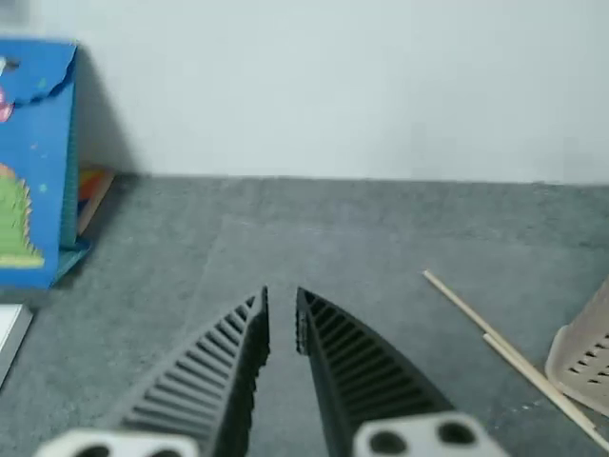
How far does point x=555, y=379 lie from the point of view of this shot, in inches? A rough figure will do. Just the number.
15
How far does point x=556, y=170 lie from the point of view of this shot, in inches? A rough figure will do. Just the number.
21
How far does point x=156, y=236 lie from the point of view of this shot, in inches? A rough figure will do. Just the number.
20
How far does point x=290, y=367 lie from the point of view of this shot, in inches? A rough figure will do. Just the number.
16
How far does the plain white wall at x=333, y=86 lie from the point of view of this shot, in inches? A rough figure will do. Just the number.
19
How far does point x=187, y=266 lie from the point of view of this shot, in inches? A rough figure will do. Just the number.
19
